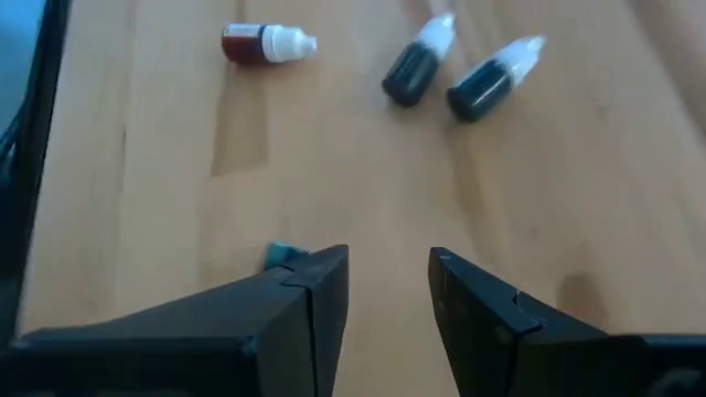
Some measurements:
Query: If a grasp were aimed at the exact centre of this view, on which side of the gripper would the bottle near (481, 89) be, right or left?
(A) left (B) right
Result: B
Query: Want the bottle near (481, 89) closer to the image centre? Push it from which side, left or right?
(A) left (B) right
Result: B
